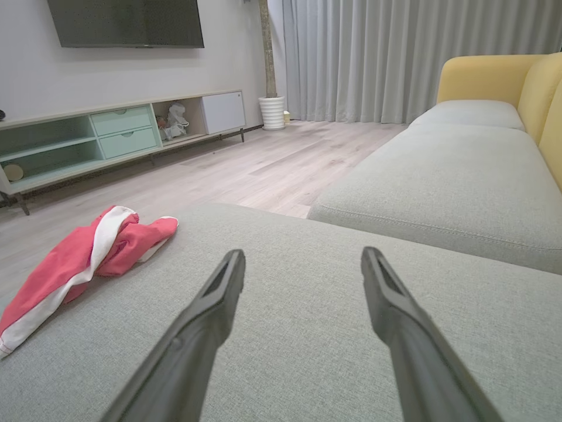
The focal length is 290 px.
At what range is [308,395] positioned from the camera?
0.744 ft

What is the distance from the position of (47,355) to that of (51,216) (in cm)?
176.3

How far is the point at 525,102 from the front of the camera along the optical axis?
1.68 metres

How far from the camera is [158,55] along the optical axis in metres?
2.63

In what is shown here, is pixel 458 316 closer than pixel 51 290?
Yes

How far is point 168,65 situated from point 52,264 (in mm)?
2784

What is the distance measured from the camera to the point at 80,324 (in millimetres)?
346

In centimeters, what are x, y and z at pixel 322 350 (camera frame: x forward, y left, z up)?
(26.3, -4.0, -13.3)

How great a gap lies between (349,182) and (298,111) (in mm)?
3814

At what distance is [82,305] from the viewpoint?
37.6cm

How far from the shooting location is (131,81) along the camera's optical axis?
8.143 ft

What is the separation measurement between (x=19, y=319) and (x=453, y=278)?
1.727 feet

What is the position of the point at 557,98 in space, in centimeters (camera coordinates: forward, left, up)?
(105.1, -107.2, 44.3)

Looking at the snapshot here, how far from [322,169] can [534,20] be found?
102.65 inches

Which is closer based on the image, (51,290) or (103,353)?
(103,353)

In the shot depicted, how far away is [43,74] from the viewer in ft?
6.57

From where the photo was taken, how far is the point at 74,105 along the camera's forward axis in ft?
7.16

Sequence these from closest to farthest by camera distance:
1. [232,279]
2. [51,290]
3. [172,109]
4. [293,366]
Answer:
[232,279]
[293,366]
[51,290]
[172,109]

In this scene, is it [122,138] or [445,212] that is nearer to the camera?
[445,212]

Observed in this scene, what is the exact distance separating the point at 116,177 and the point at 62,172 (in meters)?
0.44

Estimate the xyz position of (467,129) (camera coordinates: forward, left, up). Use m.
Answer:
(1.208, -0.801, 0.350)

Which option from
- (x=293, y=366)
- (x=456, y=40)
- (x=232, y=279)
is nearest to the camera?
(x=232, y=279)

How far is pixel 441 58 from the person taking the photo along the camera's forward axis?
10.238 ft
